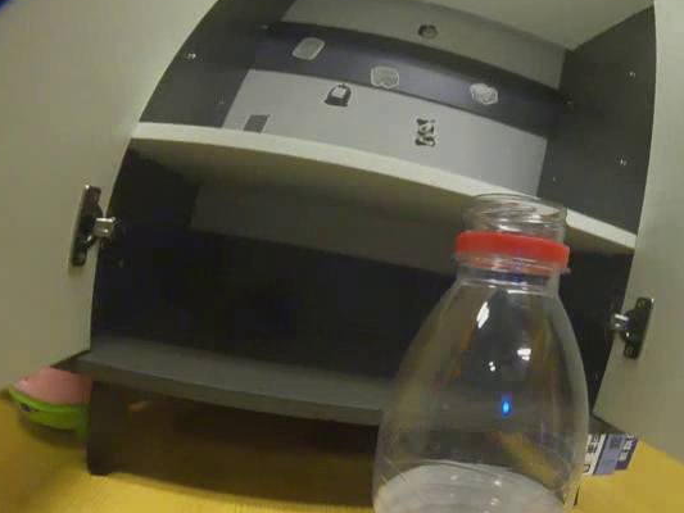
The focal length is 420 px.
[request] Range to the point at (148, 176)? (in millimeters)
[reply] 363 mm.
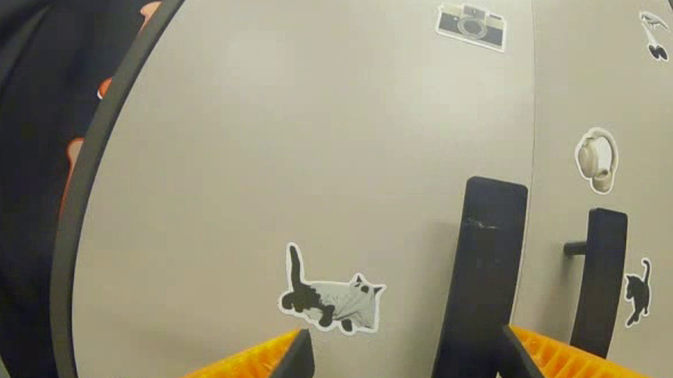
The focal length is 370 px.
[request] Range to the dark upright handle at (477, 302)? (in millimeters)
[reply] 142 mm.
